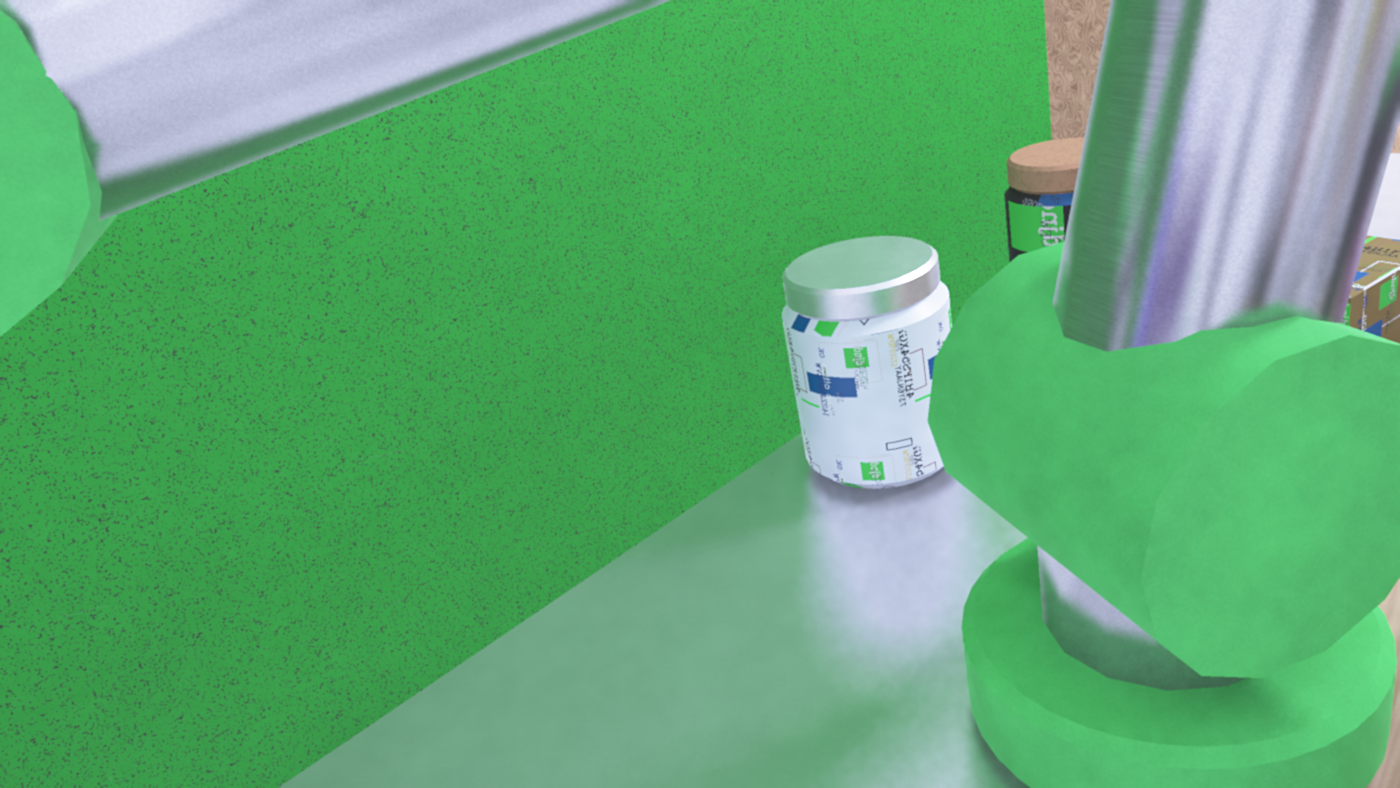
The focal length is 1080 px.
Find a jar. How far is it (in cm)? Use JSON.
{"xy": [866, 357], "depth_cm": 46.6}
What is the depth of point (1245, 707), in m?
0.30
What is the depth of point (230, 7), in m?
0.24
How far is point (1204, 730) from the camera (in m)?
0.29
